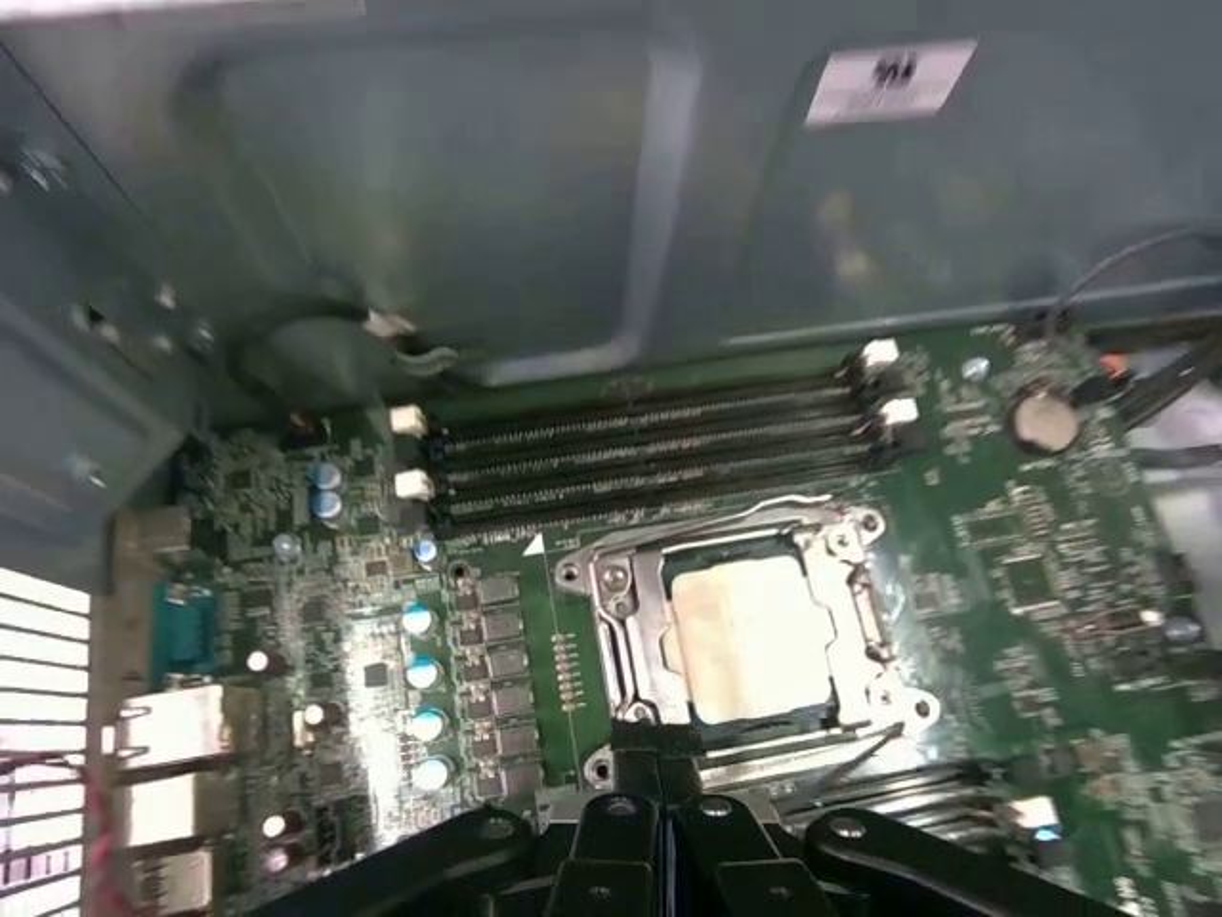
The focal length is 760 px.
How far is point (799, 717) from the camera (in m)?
0.214
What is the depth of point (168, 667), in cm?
20.6
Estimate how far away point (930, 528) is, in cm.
23.9
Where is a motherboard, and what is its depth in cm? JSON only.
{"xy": [816, 554], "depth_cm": 22.7}
